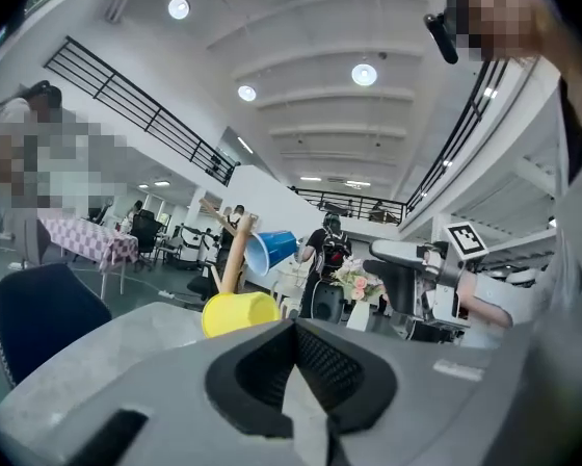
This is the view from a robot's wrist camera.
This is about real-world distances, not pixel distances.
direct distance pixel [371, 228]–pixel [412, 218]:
5.0 feet
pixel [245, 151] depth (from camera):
22.2 feet
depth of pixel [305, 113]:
17.3 feet
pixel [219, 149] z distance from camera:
21.6 feet
